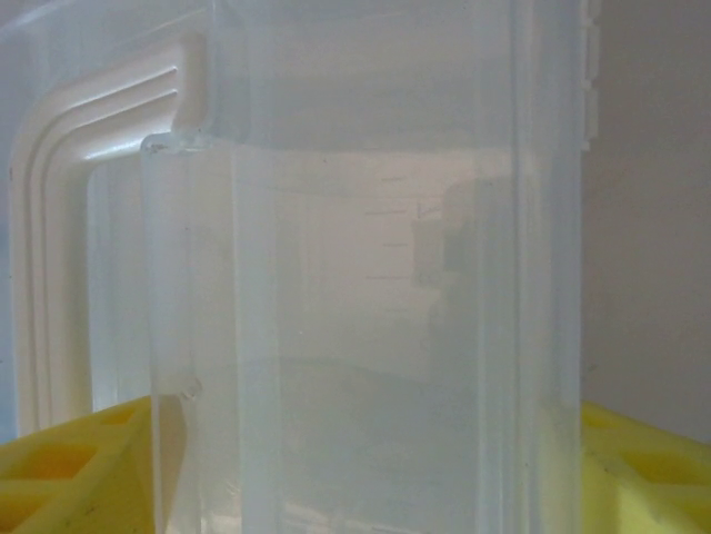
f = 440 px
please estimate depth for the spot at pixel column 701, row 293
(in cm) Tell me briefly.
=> It's roughly 16.0 centimetres from the lens.
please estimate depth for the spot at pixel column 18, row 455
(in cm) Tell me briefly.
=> It's roughly 6.7 centimetres from the lens.
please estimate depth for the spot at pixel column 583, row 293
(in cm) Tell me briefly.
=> It's roughly 16.9 centimetres from the lens.
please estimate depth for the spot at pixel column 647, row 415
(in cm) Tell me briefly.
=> It's roughly 16.6 centimetres from the lens.
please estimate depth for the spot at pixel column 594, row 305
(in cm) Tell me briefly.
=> It's roughly 16.9 centimetres from the lens.
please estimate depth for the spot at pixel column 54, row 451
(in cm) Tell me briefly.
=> It's roughly 6.9 centimetres from the lens.
